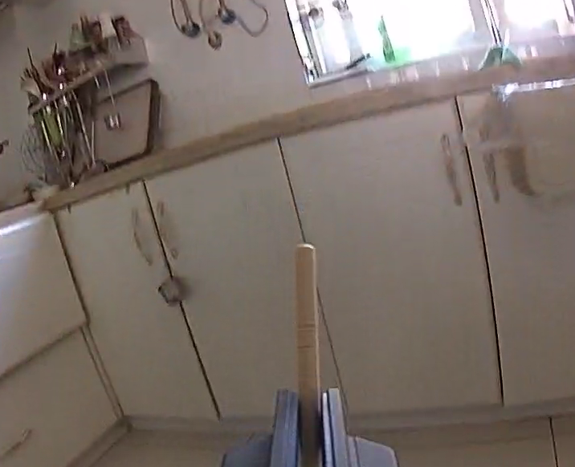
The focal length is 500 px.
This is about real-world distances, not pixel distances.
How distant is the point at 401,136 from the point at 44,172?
143.4 cm

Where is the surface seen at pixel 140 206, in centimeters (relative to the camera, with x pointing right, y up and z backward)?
(-36.3, 7.1, -118.3)

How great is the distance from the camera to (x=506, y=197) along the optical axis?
875 mm

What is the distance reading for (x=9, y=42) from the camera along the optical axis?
1727 mm

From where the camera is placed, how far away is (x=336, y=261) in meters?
1.04

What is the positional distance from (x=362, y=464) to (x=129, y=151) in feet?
5.49

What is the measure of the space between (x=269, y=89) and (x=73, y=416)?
116.7 cm

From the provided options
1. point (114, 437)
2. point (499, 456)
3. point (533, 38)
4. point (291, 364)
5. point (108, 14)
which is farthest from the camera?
point (108, 14)

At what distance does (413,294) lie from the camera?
99.4 centimetres

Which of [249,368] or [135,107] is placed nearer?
[249,368]

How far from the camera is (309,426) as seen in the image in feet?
0.35

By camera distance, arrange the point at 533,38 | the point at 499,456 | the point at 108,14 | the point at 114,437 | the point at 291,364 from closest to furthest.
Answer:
the point at 499,456
the point at 291,364
the point at 533,38
the point at 114,437
the point at 108,14

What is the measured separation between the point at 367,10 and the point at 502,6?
1.380ft

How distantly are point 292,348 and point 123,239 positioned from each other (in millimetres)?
513

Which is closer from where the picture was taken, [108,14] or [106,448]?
[106,448]

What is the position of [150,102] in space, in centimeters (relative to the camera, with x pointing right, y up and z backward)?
(-47.9, 46.6, -164.9)

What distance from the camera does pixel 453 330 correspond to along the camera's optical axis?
979mm

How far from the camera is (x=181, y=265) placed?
1.18 meters

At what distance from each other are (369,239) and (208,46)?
98.3 cm

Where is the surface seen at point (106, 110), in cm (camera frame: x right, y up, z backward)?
(-65.0, 45.3, -166.2)

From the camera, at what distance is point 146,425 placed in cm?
139.9

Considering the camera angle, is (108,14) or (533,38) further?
(108,14)

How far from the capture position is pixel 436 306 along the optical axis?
3.220ft
